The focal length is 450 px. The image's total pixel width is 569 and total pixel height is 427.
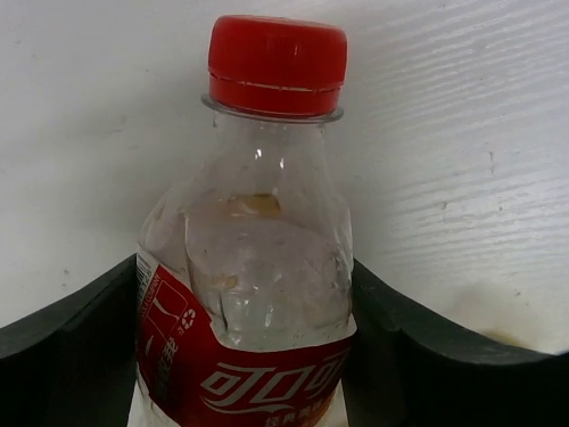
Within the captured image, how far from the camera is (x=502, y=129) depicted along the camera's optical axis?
0.13 metres

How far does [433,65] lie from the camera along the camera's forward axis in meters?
0.13

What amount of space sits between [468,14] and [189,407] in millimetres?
120

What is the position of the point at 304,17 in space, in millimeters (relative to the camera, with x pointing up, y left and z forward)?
(54, -5, 123)

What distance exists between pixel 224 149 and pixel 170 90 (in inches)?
1.71

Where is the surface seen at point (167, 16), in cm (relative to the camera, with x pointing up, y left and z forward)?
(5.7, 3.4, 12.6)

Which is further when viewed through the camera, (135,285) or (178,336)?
(135,285)

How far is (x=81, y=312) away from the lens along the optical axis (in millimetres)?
92

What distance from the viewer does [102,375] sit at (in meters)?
0.10

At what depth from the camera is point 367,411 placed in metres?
0.10

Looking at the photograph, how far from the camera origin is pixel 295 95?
0.313ft

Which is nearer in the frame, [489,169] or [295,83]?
[295,83]

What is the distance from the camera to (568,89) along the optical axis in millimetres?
125

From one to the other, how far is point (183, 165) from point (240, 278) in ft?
0.20

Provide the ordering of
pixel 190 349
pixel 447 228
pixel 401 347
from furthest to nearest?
1. pixel 447 228
2. pixel 190 349
3. pixel 401 347

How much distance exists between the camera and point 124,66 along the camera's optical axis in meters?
0.13

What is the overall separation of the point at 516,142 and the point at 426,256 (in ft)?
0.14

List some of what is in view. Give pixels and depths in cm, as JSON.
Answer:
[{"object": "red-label bottle", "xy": [248, 211], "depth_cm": 10.1}, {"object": "red cap", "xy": [277, 63], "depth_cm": 9.3}, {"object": "table", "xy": [480, 97], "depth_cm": 12.8}]
